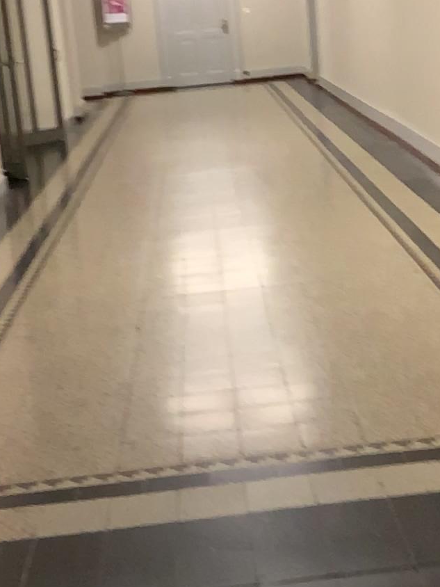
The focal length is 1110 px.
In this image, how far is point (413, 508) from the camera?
10.4ft

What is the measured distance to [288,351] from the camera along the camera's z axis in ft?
14.9

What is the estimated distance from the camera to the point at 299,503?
10.7 feet

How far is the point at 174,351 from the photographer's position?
4666 mm

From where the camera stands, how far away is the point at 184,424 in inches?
154

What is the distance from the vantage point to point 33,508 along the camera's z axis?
3.37 metres
